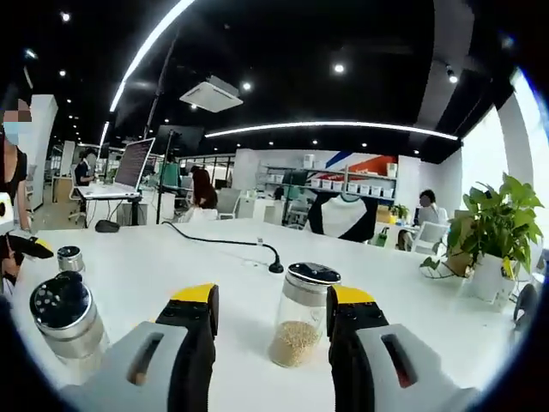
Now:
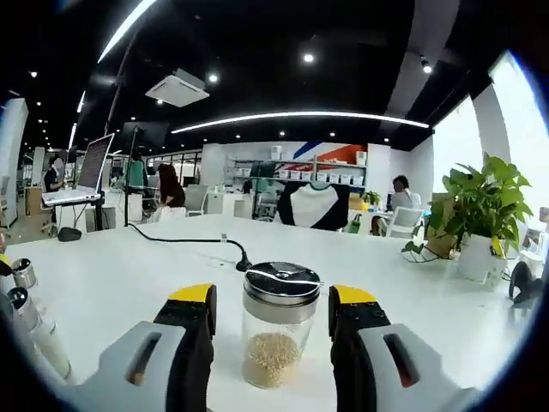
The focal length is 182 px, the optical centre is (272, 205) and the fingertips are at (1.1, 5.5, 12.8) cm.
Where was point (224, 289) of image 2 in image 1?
[257, 287]
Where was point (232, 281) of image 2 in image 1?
[265, 281]
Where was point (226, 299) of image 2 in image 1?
[258, 296]
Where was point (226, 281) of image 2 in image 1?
[259, 281]
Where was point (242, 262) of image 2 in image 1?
[274, 264]
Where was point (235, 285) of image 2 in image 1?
[267, 284]
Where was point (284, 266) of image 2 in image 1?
[314, 266]
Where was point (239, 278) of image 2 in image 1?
[272, 278]
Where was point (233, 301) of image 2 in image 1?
[266, 298]
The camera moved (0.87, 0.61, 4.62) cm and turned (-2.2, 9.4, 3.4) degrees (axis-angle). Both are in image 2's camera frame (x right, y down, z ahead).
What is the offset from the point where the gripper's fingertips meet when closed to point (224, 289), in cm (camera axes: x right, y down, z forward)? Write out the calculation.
In image 1: (257, 287)
Lens distortion: small
Corrected for the turn = (257, 287) rotated by (2.2, -9.4, -3.4) degrees = (232, 282)
Parallax in x = 232 - 224 = 8 px, too small to triangulate
Estimated depth ≈ 28.6 cm
Right of the camera ≈ -8.5 cm
Down from the camera ≈ 14.8 cm
Offset = (right, down, depth) - fingertips = (-8.5, 14.8, 28.6) - (1.1, 5.5, 12.8) = (-9.6, 9.3, 15.8) cm
Would closing now pinch that exact spot? no
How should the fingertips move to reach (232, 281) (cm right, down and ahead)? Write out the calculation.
In image 1: (265, 281)
Lens distortion: small
Corrected for the turn = (265, 281) rotated by (2.2, -9.4, -3.4) degrees = (239, 275)
Parallax in x = 239 - 232 = 7 px, too small to triangulate
Estimated depth ≈ 31.9 cm
Right of the camera ≈ -7.6 cm
Down from the camera ≈ 14.6 cm
Offset = (right, down, depth) - fingertips = (-7.6, 14.6, 31.9) - (1.1, 5.5, 12.8) = (-8.7, 9.1, 19.1) cm
Would closing now pinch that exact spot? no
